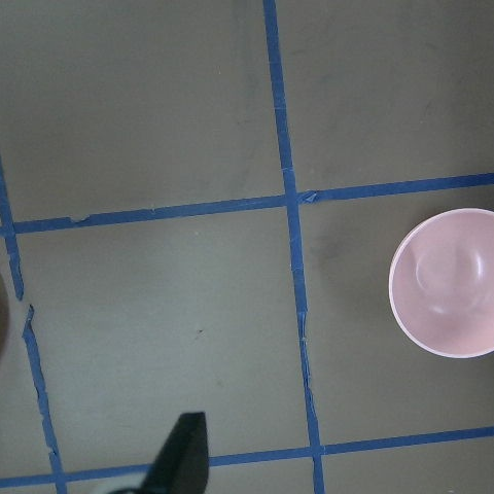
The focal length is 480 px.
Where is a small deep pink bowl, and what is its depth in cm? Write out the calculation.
Pixel: (466, 270)
Edge pixels: (464, 209), (464, 357)
Size in the image = 357 − 209 = 148 px
True size ≈ 12.6 cm
Depth = focal length × true size ÷ size in the image = 480 × 12.6 ÷ 148 = 40.9 cm
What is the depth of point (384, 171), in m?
0.407
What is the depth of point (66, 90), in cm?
38.8
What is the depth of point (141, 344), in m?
0.425
